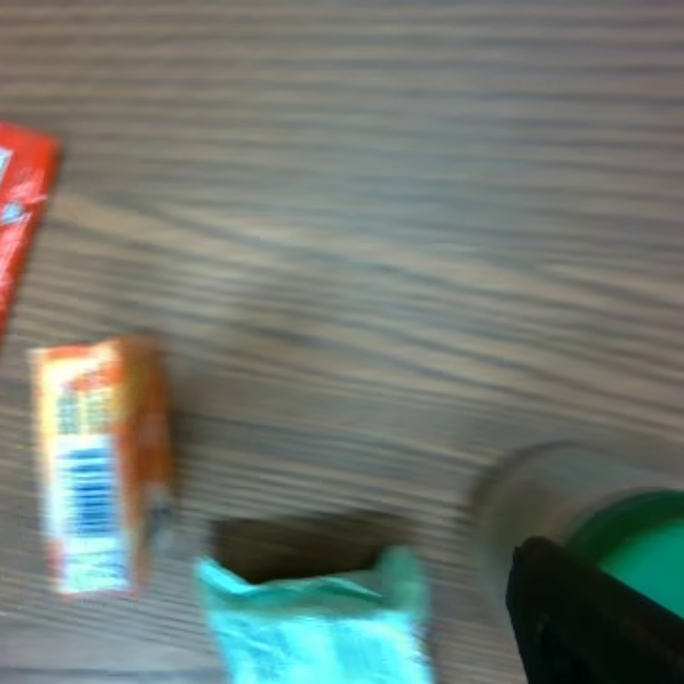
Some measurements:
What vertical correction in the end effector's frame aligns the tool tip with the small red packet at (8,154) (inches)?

1.6 inches up.

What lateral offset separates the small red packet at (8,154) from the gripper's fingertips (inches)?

3.4 inches left.

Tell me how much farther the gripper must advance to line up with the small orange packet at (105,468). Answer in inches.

Roughly 2.8 inches.

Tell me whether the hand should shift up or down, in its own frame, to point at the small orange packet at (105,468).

Down.

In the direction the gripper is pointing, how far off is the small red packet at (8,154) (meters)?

Roughly 0.150 meters.

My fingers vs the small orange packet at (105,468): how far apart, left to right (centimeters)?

4.3 centimeters left.

